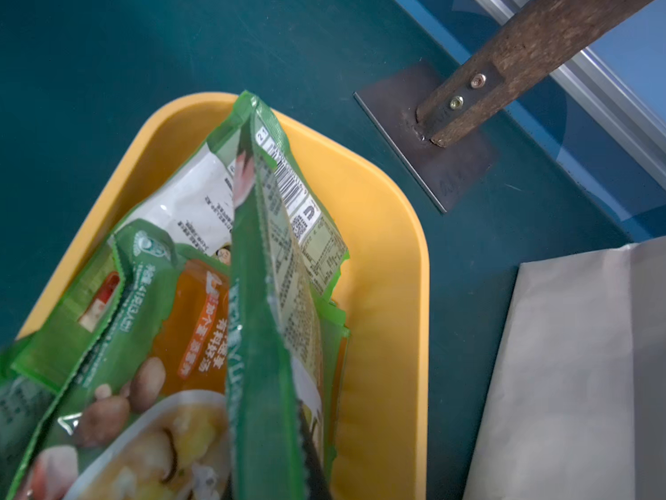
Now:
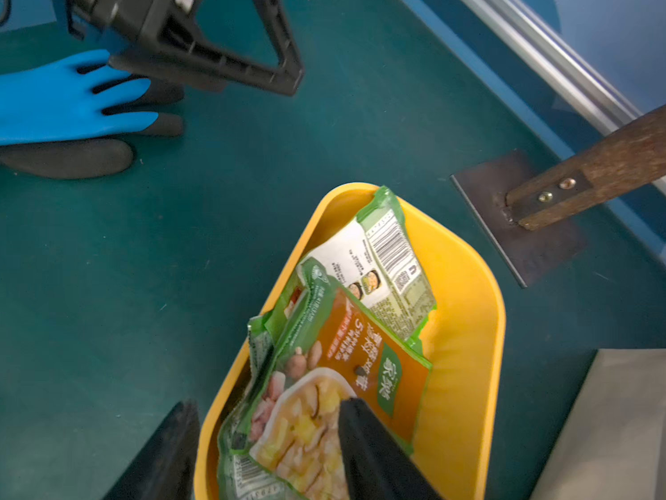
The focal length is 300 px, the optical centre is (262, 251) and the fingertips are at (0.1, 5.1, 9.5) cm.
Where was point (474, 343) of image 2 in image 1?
[396, 293]
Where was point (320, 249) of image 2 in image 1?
[152, 204]
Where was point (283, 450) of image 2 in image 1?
out of view
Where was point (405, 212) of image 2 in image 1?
[286, 130]
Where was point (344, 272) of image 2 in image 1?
[201, 233]
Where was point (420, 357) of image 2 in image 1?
[335, 326]
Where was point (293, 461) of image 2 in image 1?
out of view
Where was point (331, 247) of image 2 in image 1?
[172, 197]
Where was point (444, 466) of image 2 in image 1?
[374, 470]
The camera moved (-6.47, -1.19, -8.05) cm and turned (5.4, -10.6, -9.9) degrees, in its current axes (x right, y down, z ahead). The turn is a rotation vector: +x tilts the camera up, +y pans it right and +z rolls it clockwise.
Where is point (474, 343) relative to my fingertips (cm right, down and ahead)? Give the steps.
In image 1: (396, 293)
Lens distortion: small, but non-square pixels can throw off triangulation
Estimated depth ≈ 24.6 cm
Right of the camera ≈ 17.3 cm
Down from the camera ≈ 7.1 cm
From the fingertips = (right, down, depth) − fingertips = (17.3, 7.1, 24.6) − (0.1, 5.1, 9.5) = (17.2, 2.0, 15.1) cm
Would closing now pinch that exact spot? no
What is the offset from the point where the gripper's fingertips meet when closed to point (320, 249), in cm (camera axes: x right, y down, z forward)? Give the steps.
In image 1: (152, 204)
Lens distortion: small
Without the rotation = (152, 204) rotated by (-5.4, 10.6, 9.9) degrees = (219, 222)
Parallax in x = 219 − 320 = -101 px
Pixels from centre = 219 − 262 = -43 px
Depth = (focal length × move right − pixels from centre × move ahead) / parallax = (300 × (-6.47) − (-43) × (-8.05)) / (-101) = (-1941 − 346.15) / (-101) = -2287.15 / (-101) = 22.6 cm
Right of the camera = (x − centre x) × depth / focal length = (320 − 262) × 22.6 / 300 = 4.4 cm
Down from the camera = (y − centre y) × depth / focal length = (249 − 251) × 22.6 / 300 = -0.2 cm
From the fingertips = (right, down, depth) − fingertips = (4.4, -0.2, 22.6) − (0.1, 5.1, 9.5) = (4.3, -5.3, 13.1) cm
Would closing now pinch that exact spot? no
